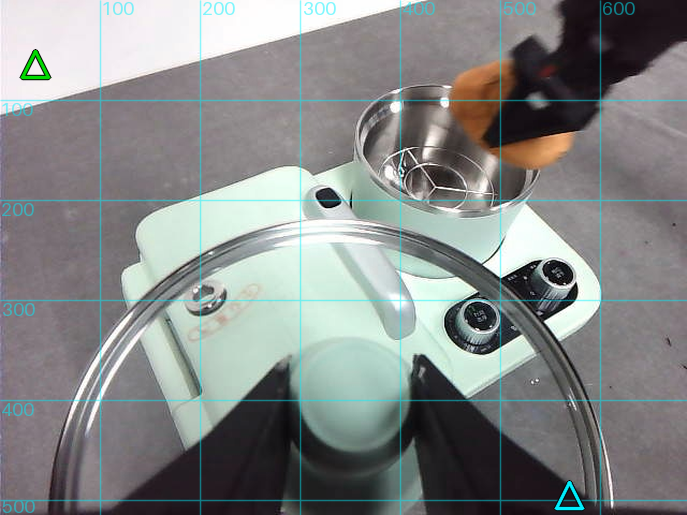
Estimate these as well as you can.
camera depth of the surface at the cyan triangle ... 2.7 in
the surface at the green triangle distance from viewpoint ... 22.6 in
